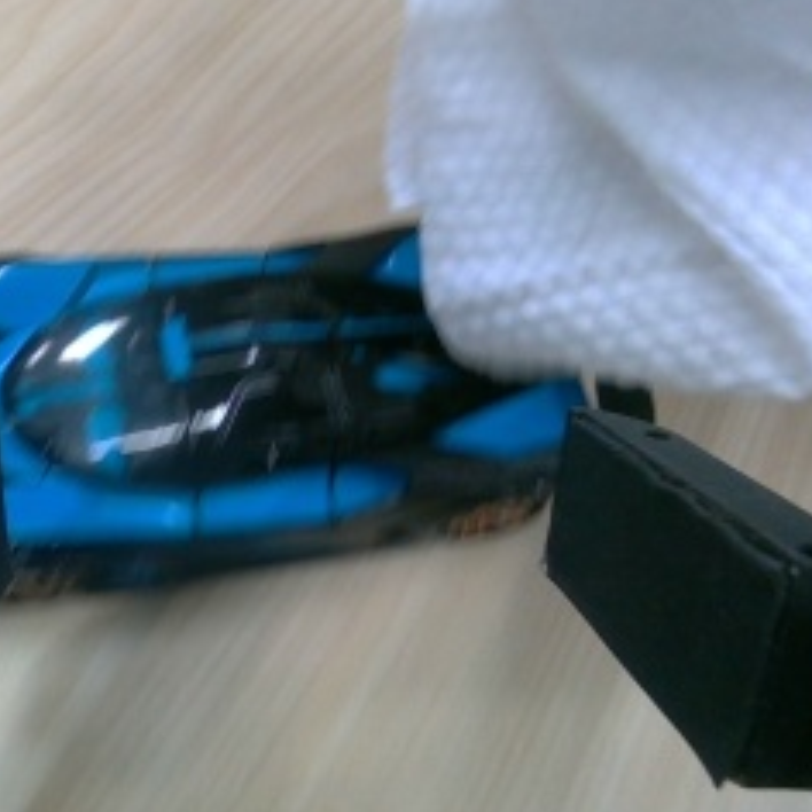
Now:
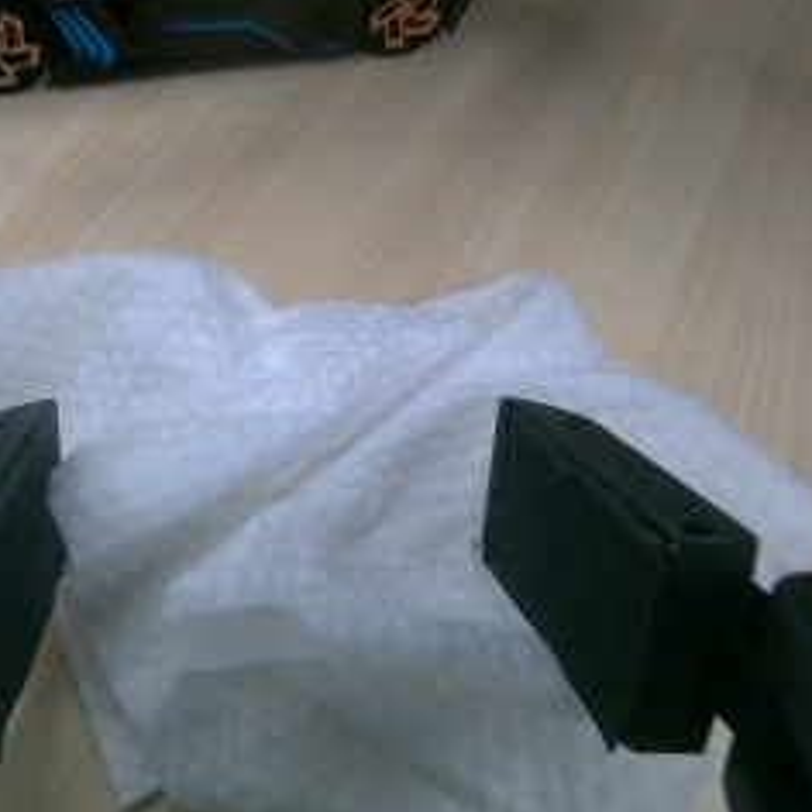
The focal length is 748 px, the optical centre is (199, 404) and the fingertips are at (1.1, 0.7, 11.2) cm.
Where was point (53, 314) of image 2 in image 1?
out of view
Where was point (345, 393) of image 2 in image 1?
out of view
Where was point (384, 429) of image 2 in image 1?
out of view
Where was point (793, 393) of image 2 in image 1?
out of view
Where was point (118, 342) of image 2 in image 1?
out of view
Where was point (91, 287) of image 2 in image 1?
out of view
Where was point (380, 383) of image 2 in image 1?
out of view
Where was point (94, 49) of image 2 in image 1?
[135, 575]
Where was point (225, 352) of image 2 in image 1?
out of view
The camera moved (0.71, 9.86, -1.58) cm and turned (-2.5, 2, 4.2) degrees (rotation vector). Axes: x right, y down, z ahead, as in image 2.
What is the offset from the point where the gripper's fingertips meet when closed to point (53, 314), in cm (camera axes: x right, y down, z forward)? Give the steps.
Same point in image 1: out of view, so can't triangulate
Depth by eye ~ 10.5 cm
Right of the camera = (x - centre x) * depth / focal length = (53 - 199) * 10.5 / 748 = -2.0 cm
Down from the camera = (y - centre y) * depth / focal length = (314 - 404) * 10.5 / 748 = -1.3 cm
Offset = (right, down, depth) - fingertips = (-2.0, -1.3, 10.5) - (1.1, 0.7, 11.2) = (-3.1, -2.0, -0.7) cm
Would the fingertips close on that exact spot? no
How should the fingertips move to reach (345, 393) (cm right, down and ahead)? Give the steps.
Same point in image 1: out of view, so can't triangulate
Depth by eye ~ 10.3 cm
Right of the camera = (x - centre x) * depth / focal length = (345 - 199) * 10.3 / 748 = 2.0 cm
Down from the camera = (y - centre y) * depth / focal length = (393 - 404) * 10.3 / 748 = -0.2 cm
Offset = (right, down, depth) - fingertips = (2.0, -0.2, 10.3) - (1.1, 0.7, 11.2) = (0.9, -0.9, -0.9) cm
Would the fingertips close on that exact spot? maybe
